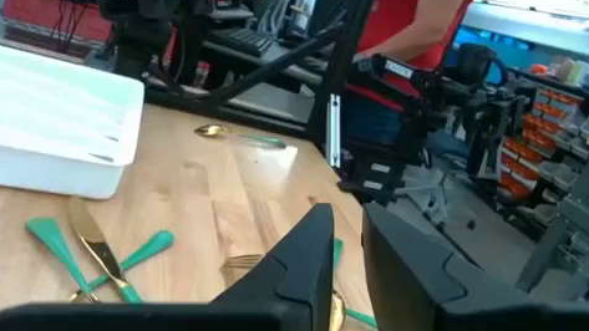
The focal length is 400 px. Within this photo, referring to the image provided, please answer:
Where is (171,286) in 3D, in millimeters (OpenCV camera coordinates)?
(-101, 99, 337)

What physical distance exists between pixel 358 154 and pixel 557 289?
72.51 inches

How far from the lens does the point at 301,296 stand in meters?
0.060

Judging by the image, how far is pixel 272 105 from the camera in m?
0.889

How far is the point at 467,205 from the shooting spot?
345.5 centimetres

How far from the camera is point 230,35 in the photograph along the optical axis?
1148 millimetres

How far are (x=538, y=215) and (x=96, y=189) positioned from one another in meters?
3.670

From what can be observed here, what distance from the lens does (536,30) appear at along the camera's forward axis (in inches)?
177.00

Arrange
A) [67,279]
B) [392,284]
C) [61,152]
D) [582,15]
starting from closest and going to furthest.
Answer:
1. [392,284]
2. [67,279]
3. [61,152]
4. [582,15]

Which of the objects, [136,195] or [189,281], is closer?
[189,281]

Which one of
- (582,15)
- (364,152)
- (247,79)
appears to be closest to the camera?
(247,79)

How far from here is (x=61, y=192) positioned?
1.287 feet

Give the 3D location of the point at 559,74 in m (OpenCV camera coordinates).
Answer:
(2.207, -0.760, 3.216)

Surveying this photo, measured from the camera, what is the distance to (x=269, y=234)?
0.457m

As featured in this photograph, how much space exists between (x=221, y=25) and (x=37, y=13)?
69.07 inches

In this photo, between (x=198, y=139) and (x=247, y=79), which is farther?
(x=247, y=79)

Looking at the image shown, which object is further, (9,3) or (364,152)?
(9,3)

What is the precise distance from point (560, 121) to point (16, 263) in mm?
3733

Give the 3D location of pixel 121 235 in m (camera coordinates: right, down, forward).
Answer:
(-0.156, 0.063, 0.373)

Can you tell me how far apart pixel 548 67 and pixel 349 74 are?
10.853ft

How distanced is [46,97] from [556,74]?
12.292 feet

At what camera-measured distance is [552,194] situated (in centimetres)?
334.1

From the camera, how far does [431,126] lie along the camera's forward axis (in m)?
0.893
